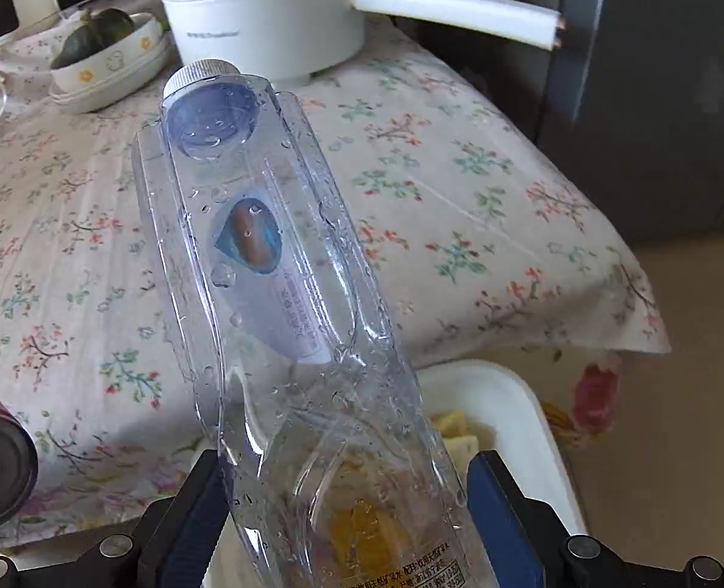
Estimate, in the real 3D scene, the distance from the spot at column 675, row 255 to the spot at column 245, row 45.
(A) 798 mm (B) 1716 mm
(A)
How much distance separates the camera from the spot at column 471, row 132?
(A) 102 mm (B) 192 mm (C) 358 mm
(C)
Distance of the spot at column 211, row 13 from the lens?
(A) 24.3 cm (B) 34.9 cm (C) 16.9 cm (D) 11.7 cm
(B)
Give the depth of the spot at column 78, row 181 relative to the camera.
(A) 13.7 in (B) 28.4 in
(A)
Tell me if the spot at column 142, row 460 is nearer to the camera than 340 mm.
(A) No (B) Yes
(B)
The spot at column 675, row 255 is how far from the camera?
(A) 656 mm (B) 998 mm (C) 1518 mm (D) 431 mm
(A)
